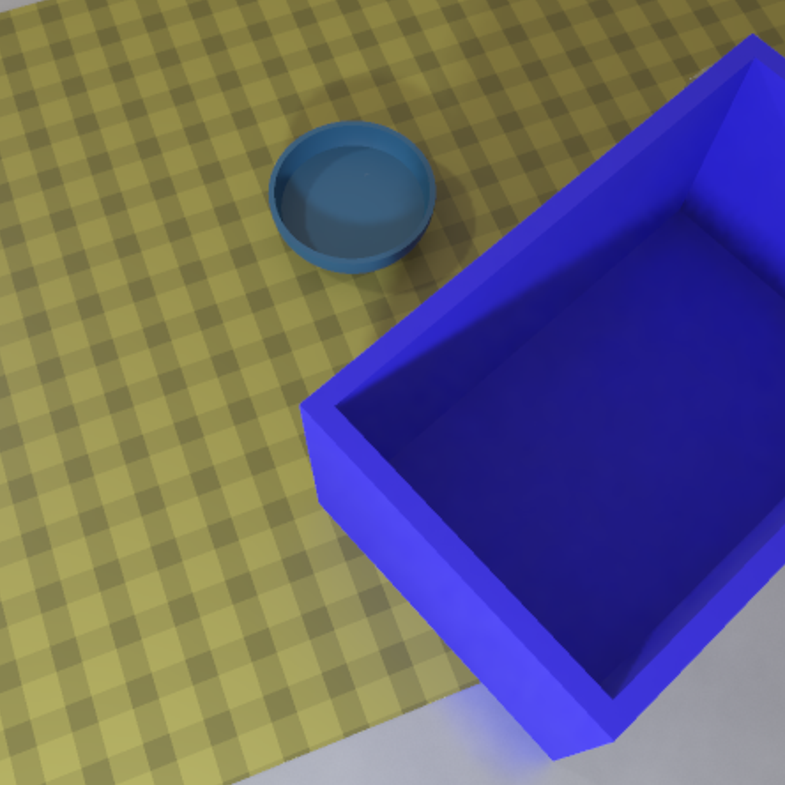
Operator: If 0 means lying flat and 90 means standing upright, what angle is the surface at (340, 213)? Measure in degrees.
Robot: 0°.
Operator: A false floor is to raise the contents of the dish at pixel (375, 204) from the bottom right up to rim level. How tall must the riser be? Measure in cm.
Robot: 1.5 centimetres.
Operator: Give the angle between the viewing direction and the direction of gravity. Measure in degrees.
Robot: 22°.
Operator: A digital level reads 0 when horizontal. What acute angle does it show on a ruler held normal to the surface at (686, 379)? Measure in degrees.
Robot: 90°.
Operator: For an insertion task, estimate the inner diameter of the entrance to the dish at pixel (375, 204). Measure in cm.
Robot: 8.0 centimetres.
